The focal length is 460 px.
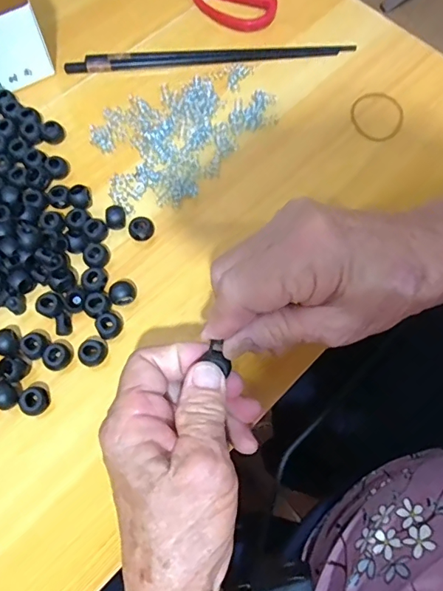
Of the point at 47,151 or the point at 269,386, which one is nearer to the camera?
the point at 269,386

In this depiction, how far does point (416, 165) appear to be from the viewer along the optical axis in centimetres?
37.9

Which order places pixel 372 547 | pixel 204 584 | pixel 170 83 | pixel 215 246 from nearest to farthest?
pixel 204 584, pixel 372 547, pixel 215 246, pixel 170 83

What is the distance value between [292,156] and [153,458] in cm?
26.3

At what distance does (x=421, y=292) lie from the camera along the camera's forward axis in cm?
22.2

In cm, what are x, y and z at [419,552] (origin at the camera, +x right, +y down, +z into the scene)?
(11.5, 14.9, 27.0)

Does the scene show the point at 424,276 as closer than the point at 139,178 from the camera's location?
Yes

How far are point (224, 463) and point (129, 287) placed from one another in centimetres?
14.6

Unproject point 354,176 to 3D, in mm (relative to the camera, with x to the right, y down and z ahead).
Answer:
(108, -96, 374)

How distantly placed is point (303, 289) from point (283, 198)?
0.552ft

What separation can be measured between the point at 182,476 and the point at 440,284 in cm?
15.1

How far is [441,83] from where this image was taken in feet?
1.30

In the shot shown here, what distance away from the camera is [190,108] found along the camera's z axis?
382mm

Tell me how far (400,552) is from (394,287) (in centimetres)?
16.8

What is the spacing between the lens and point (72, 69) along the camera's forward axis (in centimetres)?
39.9

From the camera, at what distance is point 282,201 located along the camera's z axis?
360mm

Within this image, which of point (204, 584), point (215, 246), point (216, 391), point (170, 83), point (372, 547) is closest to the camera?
point (204, 584)

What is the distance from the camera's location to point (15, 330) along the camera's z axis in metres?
0.32

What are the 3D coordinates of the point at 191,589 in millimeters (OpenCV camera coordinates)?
(-13, 128, 203)

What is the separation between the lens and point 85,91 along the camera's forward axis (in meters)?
0.39

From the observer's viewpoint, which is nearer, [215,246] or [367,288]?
[367,288]

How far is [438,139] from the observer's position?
0.38m

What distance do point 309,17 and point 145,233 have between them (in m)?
0.28
